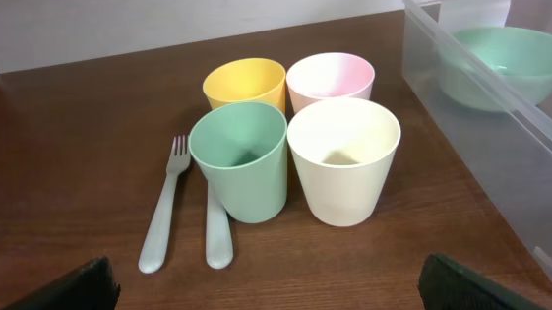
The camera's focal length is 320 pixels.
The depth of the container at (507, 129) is 22.5cm.
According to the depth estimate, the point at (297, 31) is 56.1cm from the camera.
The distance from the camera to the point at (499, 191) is 25.2cm.
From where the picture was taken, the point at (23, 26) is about 57.0cm away.
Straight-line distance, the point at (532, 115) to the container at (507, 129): 3.3cm.
